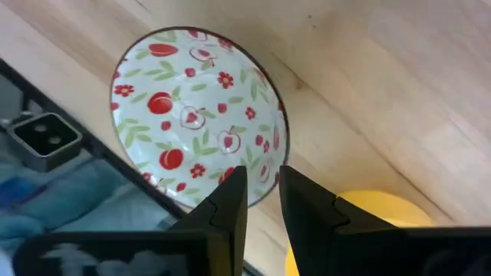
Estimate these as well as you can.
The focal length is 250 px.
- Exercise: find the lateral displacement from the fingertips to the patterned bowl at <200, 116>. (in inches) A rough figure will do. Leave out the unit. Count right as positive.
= -2
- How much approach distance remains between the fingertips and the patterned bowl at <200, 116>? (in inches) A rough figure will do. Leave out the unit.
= 4
